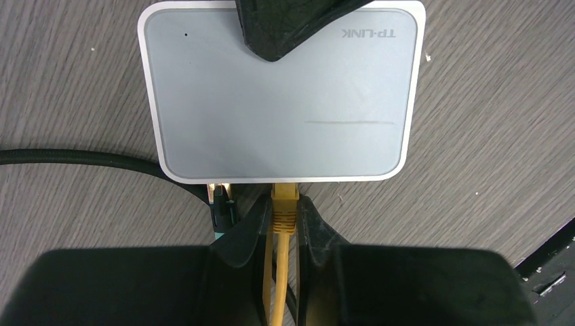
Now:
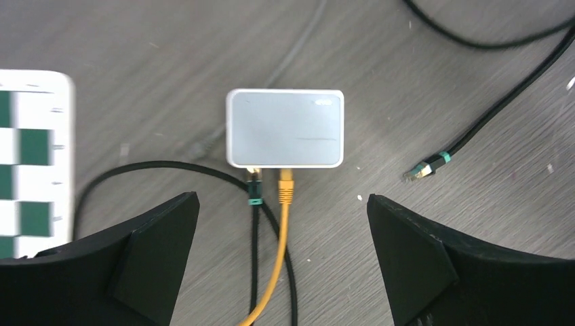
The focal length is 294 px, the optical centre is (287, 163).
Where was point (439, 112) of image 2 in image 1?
out of view
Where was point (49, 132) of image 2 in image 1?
out of view
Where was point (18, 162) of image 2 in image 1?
out of view
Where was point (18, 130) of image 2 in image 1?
out of view
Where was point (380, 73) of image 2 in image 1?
out of view
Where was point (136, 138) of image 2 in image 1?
out of view
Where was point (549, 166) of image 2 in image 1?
out of view
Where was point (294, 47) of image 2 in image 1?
out of view
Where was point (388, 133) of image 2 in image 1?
out of view
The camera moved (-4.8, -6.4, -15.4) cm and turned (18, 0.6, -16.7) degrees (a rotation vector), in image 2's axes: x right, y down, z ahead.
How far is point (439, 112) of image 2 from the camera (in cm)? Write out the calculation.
Match in image 1: out of view, so can't triangulate
Estimated depth ≈ 28.1 cm
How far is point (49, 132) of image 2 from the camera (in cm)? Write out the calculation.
Match in image 1: out of view, so can't triangulate
Estimated depth ≈ 29.1 cm
